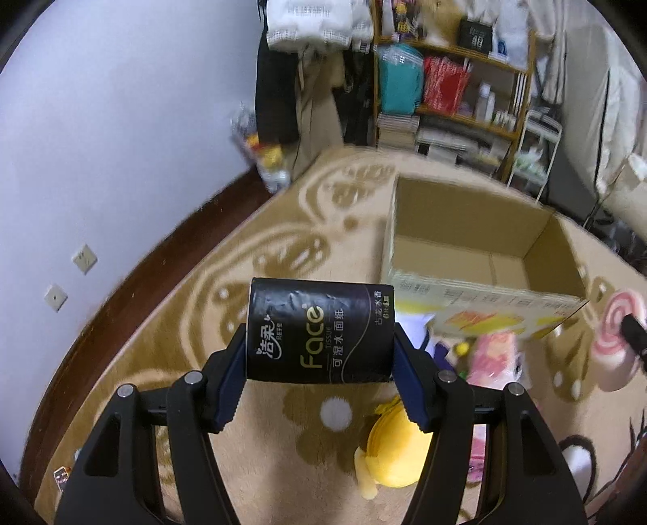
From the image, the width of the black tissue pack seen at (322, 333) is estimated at 4.4 centimeters.
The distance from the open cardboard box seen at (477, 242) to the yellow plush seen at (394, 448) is 29.4 centimeters.
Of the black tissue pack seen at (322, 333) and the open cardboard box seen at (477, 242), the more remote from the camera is the open cardboard box.
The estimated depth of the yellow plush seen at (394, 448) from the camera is 14.9 centimeters.
